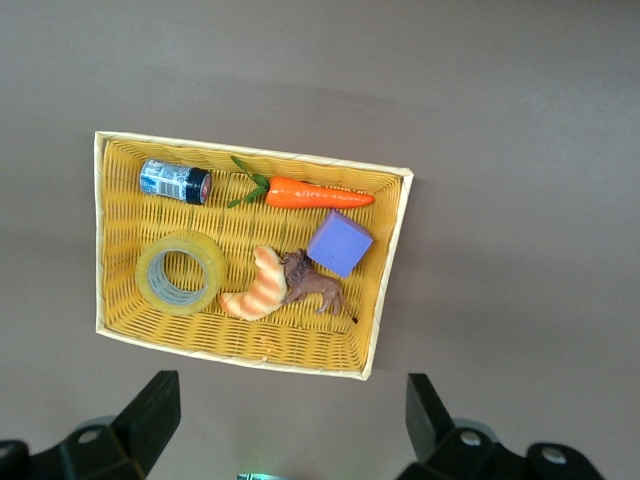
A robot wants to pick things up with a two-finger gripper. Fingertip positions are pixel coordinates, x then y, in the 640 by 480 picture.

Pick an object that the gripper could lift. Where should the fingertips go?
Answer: [[196, 283], [216, 306]]

